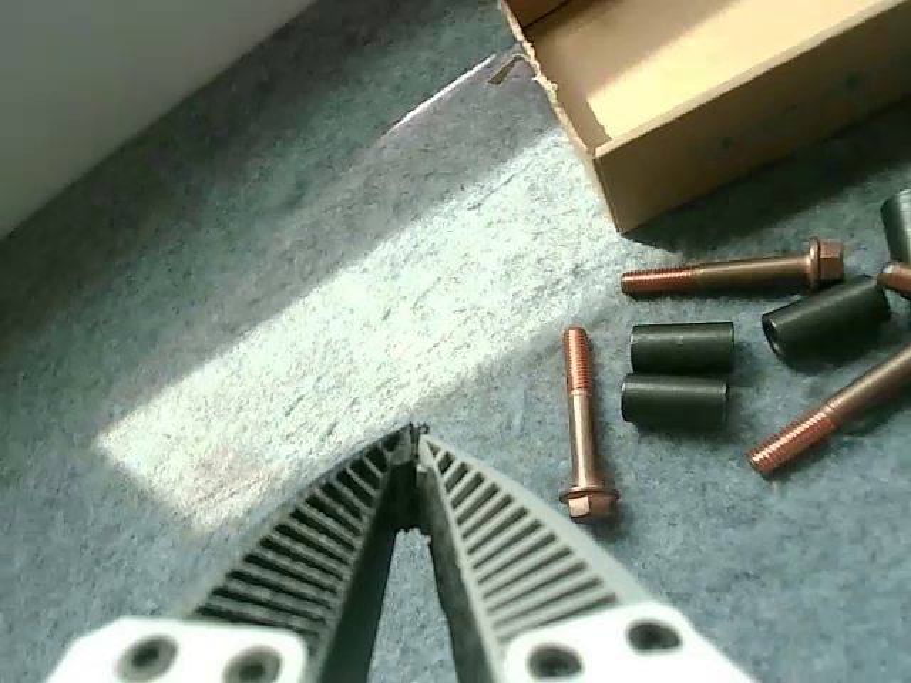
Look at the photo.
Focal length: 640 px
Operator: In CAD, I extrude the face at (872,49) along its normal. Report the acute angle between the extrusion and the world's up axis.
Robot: 89°
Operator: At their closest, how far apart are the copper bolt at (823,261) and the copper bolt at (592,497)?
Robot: 22 mm
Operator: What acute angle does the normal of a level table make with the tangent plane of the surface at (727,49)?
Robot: 89°
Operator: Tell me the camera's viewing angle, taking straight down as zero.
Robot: 34°
